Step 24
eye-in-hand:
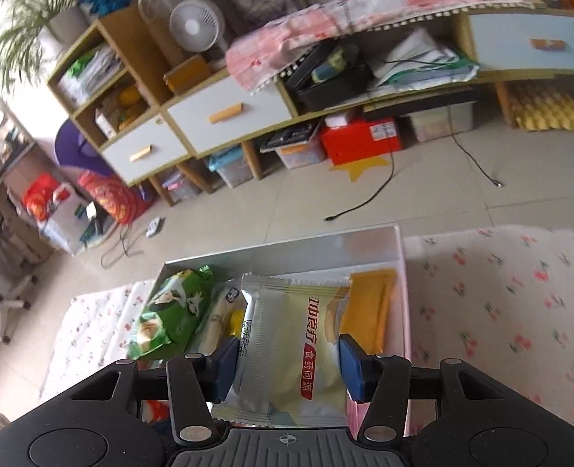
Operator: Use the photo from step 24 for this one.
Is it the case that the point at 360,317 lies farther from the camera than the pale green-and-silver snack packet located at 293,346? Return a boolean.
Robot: true
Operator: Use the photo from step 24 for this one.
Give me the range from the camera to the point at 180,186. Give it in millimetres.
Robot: 1205 mm
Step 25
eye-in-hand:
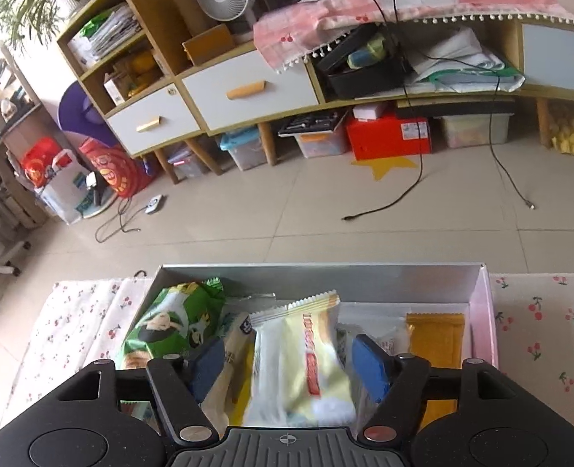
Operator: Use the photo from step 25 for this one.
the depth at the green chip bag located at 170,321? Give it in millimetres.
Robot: 191 mm
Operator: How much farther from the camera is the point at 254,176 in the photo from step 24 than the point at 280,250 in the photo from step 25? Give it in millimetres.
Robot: 341 mm
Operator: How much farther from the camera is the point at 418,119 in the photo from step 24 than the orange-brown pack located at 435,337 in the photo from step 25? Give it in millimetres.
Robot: 642 mm
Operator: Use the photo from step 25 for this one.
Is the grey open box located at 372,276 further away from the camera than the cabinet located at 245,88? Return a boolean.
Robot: false
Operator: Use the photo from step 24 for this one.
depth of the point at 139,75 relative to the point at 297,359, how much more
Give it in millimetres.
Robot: 700 mm
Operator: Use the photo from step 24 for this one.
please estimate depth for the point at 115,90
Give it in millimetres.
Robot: 1023 mm
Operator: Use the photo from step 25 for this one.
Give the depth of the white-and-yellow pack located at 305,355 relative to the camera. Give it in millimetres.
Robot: 154 mm
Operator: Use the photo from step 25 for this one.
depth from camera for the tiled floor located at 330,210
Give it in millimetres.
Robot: 791 mm
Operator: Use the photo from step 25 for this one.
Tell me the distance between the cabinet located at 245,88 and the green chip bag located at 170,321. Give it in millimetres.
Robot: 751 mm
